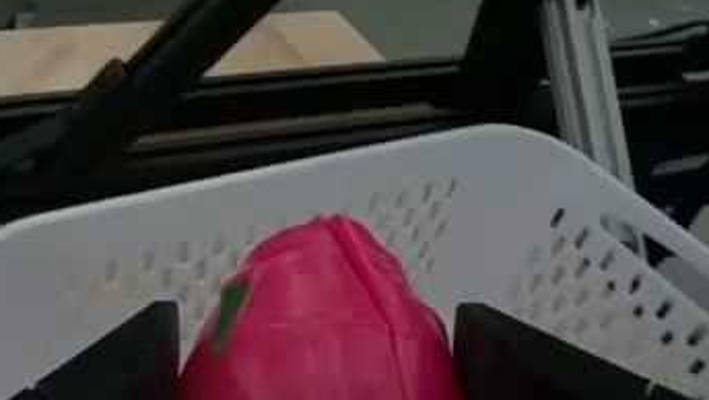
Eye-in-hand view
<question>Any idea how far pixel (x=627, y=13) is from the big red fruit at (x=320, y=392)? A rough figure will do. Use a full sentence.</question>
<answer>From pixel (x=627, y=13) to the big red fruit at (x=320, y=392) it is 3.12 m.</answer>
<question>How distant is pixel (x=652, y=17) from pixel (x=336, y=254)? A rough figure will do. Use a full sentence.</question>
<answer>Between pixel (x=336, y=254) and pixel (x=652, y=17), the distance is 3.13 m.</answer>
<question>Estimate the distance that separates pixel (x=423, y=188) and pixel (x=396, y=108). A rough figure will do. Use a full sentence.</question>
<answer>The estimated distance from pixel (x=396, y=108) to pixel (x=423, y=188) is 0.17 m.</answer>
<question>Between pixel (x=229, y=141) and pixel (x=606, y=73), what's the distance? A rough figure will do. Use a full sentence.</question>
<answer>The vector from pixel (x=229, y=141) to pixel (x=606, y=73) has a length of 0.18 m.</answer>
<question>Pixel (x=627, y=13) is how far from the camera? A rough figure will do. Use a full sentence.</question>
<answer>The camera is separated from pixel (x=627, y=13) by 2.91 m.</answer>
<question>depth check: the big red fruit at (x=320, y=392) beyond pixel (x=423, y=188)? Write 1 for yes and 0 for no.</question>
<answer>0</answer>
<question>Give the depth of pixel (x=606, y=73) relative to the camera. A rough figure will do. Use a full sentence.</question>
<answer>The z-distance from the camera to pixel (x=606, y=73) is 0.32 m.</answer>
